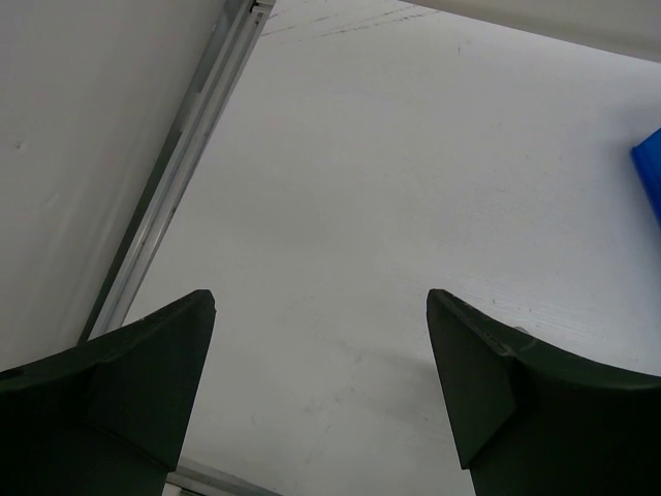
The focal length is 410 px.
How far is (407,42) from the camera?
0.597 meters

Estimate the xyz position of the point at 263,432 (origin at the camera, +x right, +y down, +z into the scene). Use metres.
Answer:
(-0.077, 0.198, 0.445)

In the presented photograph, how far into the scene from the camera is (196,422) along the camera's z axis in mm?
450

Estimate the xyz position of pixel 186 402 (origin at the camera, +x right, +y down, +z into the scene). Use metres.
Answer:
(-0.045, 0.045, 0.122)

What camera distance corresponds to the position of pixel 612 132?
1.803 feet

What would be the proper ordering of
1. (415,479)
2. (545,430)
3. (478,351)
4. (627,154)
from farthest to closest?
(627,154) > (415,479) > (478,351) > (545,430)

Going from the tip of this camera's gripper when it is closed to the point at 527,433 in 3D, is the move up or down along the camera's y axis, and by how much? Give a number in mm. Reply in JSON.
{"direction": "down", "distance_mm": 17}

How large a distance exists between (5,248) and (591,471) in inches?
19.68

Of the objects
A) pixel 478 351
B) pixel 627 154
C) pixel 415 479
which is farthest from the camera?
pixel 627 154

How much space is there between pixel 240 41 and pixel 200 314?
591 millimetres

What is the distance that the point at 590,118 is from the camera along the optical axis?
1.826ft

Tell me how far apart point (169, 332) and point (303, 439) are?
0.379 metres

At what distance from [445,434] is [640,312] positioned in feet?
0.914

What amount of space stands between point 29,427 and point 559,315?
526 millimetres

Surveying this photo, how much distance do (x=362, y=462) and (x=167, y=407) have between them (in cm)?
38.2

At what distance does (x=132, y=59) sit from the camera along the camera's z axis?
496 mm

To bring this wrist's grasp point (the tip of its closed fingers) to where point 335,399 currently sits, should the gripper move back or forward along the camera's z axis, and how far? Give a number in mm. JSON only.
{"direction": "forward", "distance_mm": 305}

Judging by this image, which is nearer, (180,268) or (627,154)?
(180,268)

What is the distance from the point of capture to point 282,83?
580 millimetres

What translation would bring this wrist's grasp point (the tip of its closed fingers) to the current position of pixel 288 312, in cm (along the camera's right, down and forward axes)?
(-4.8, 5.4, 33.4)

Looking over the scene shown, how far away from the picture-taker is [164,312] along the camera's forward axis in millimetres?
117

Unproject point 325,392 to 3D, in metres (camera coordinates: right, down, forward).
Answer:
(-0.009, 0.156, 0.457)

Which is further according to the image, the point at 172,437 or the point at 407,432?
the point at 407,432

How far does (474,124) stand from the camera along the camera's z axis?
0.555 m

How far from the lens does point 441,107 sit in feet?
1.849

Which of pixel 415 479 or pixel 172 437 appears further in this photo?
pixel 415 479

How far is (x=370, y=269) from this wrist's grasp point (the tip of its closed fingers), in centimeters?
35.2
